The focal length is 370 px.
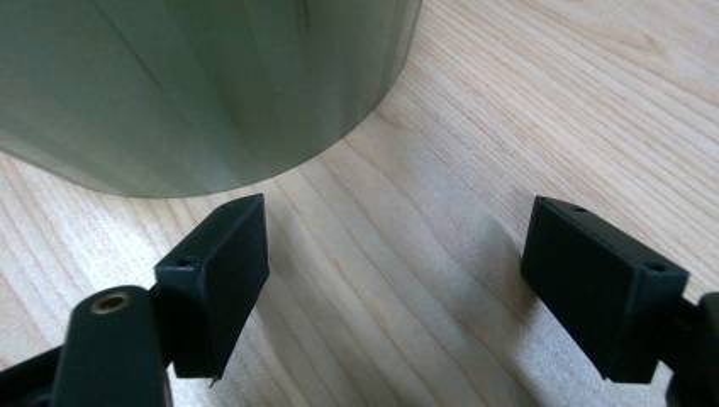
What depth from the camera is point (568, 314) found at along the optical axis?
0.246 feet

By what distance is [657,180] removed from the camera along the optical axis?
0.370 feet

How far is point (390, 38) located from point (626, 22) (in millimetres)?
102

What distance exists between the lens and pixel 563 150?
0.118 m

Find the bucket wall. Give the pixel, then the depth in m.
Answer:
(204, 83), 0.074 m

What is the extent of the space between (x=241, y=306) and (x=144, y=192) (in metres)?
0.057

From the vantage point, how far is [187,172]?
0.325 ft

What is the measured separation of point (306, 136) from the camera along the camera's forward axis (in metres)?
0.106

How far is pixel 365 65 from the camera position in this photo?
0.327 ft

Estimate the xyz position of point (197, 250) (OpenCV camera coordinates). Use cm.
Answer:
(-2.8, 0.8, 6.5)

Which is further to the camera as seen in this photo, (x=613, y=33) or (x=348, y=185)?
(x=613, y=33)

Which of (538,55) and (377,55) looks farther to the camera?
(538,55)

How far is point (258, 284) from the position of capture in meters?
0.090

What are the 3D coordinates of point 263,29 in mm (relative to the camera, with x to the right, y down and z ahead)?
(-18, -33, 69)

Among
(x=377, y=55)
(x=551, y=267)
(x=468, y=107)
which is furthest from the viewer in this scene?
(x=468, y=107)

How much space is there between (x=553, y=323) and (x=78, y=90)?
0.391 feet

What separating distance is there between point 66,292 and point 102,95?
65 millimetres

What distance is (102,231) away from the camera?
0.356ft
